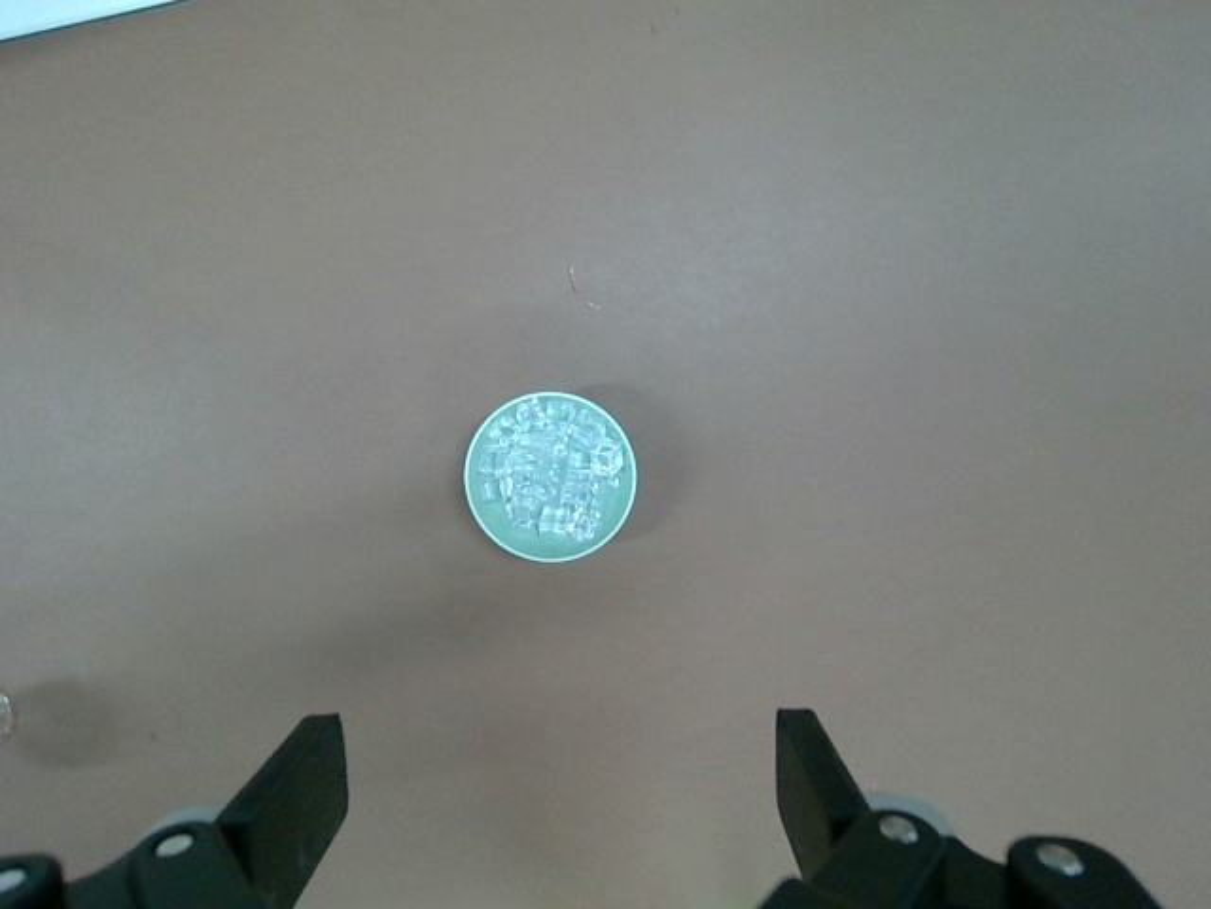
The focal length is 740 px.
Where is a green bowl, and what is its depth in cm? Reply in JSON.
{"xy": [540, 548], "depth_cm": 58.7}
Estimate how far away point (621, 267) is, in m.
0.600
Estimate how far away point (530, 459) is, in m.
0.585
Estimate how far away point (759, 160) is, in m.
0.589
